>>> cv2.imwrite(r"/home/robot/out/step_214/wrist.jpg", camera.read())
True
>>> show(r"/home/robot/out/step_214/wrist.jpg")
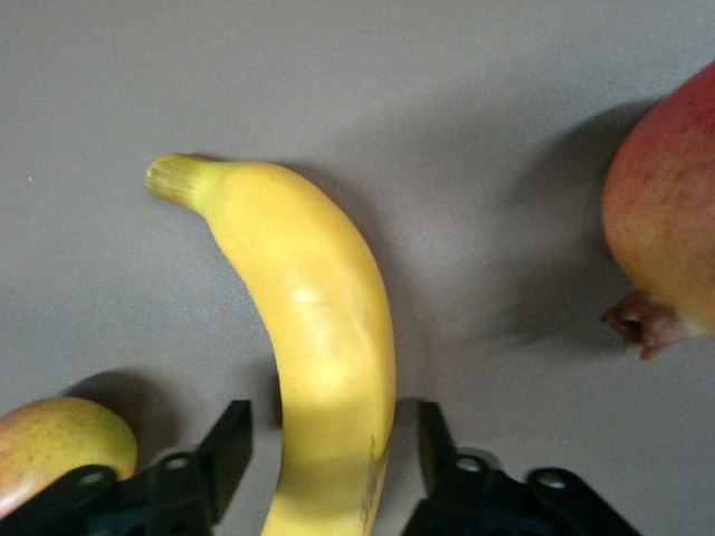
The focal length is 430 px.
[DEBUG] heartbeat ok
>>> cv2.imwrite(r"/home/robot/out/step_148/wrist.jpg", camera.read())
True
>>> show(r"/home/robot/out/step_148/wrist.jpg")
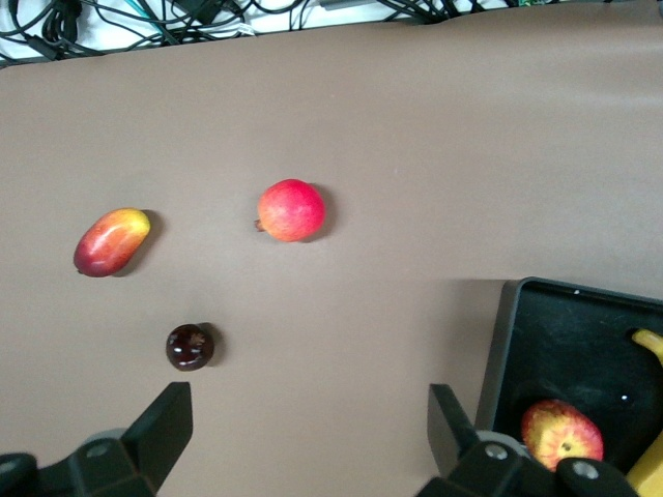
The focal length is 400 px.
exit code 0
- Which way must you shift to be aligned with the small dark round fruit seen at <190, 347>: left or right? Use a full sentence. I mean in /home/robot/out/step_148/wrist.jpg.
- Measured against the claw, the small dark round fruit seen at <190, 347> lies left.
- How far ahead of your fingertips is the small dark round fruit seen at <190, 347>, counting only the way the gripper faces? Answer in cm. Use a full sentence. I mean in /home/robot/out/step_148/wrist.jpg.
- Projected onto the approach axis, the distance from the fingertips to the small dark round fruit seen at <190, 347> comes to 33.7 cm.
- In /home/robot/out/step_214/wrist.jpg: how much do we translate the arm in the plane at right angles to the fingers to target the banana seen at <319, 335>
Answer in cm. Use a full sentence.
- Lining up the fingers on the banana seen at <319, 335> means moving them 0.1 cm to the left and 4.8 cm up.
